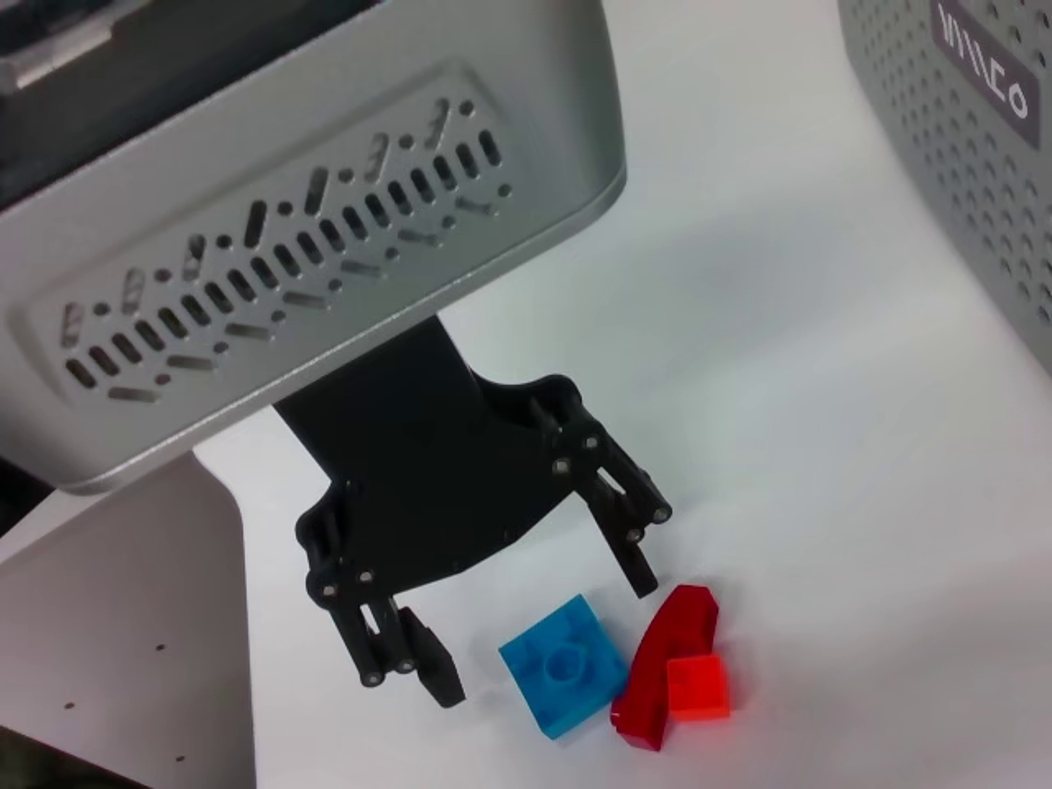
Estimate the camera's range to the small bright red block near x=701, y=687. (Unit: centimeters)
28.6 centimeters

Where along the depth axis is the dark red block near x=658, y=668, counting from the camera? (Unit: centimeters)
29.1 centimeters

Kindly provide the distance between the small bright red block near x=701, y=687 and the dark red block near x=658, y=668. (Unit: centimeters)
1.3 centimeters

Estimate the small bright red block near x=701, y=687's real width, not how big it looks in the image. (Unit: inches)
0.7 inches

